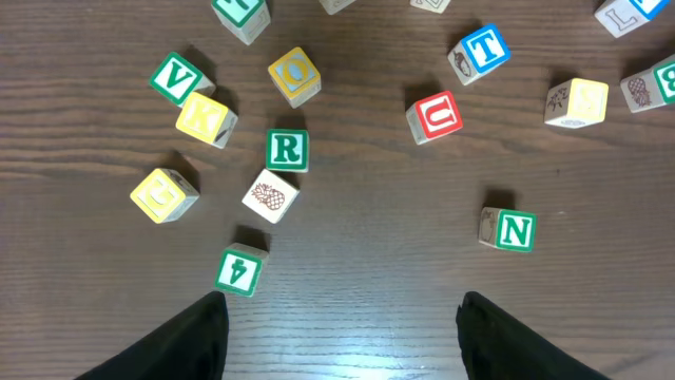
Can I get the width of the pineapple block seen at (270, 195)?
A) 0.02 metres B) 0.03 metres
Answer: B
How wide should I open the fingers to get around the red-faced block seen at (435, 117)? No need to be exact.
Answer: 0.04 metres.
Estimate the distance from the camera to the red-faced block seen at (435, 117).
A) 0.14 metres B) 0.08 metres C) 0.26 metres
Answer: C
